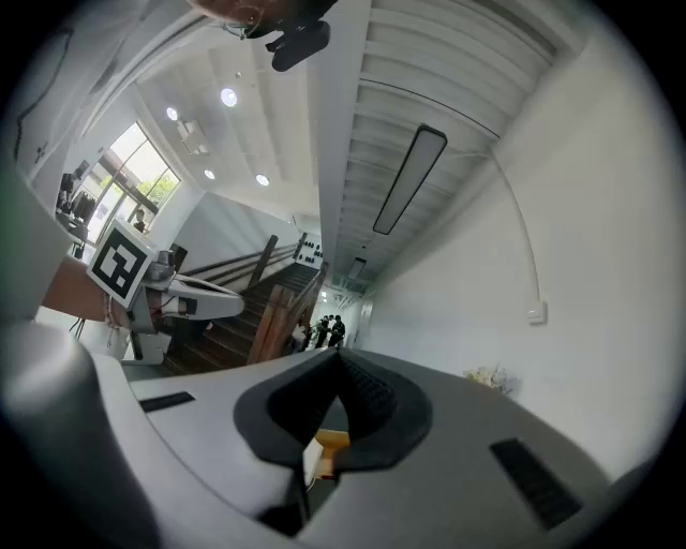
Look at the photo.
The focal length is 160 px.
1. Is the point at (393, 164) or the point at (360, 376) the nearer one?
The point at (360, 376)
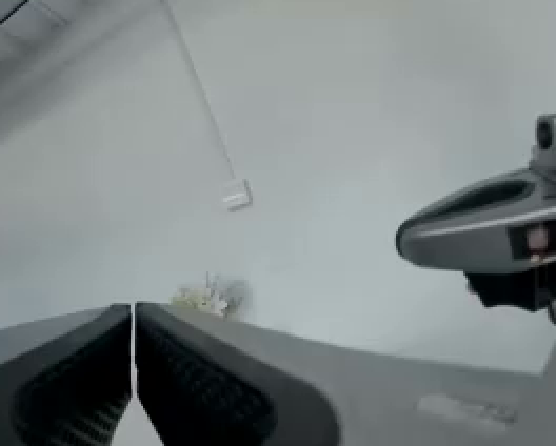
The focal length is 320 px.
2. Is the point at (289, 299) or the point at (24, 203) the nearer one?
The point at (289, 299)
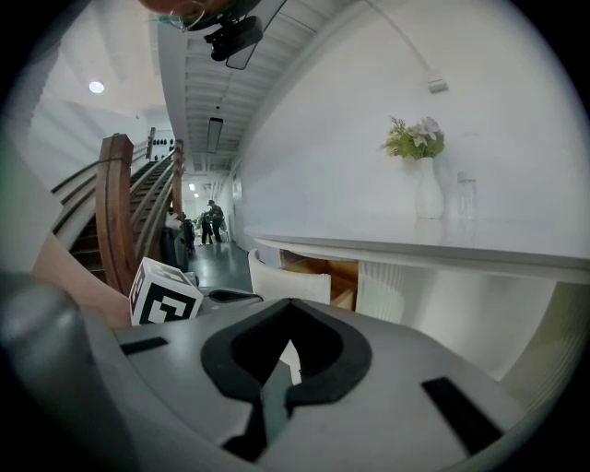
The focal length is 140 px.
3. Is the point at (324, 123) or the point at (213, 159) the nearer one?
The point at (324, 123)
